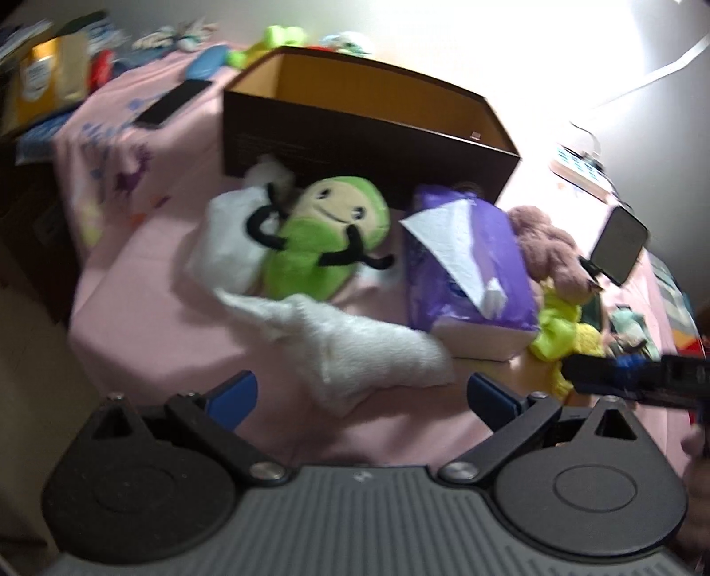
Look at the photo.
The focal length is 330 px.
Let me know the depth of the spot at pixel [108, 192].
Somewhere near 0.399 metres.
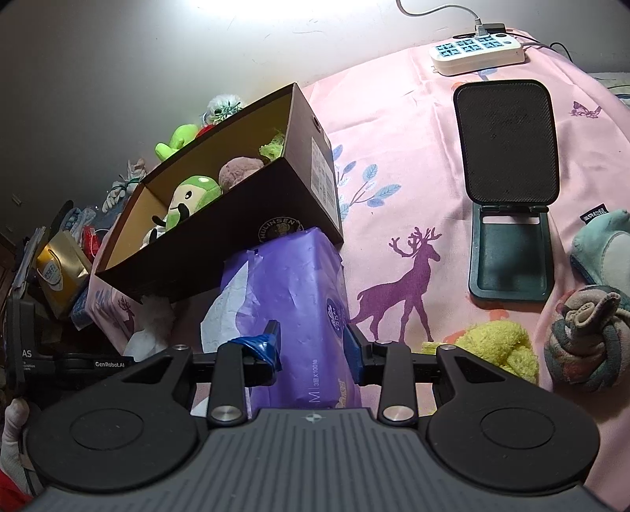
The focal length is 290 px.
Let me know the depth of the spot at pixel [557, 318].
Somewhere near 0.132 metres.
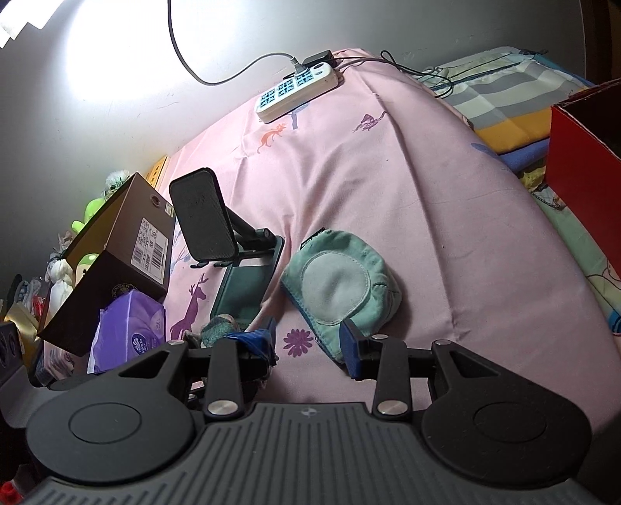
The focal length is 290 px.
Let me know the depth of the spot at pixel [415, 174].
Somewhere near 0.271 metres.
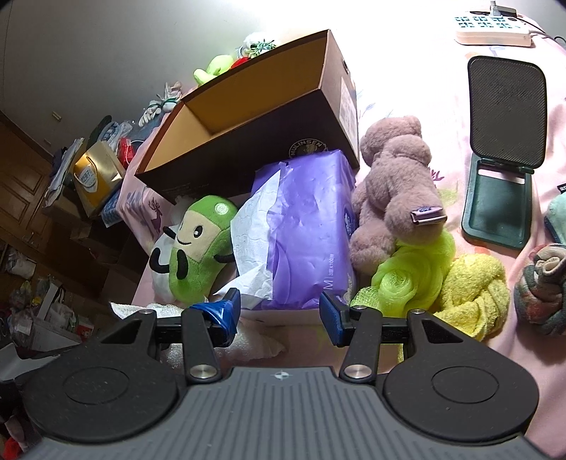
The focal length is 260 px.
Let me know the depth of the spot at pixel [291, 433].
Somewhere near 0.038 metres.
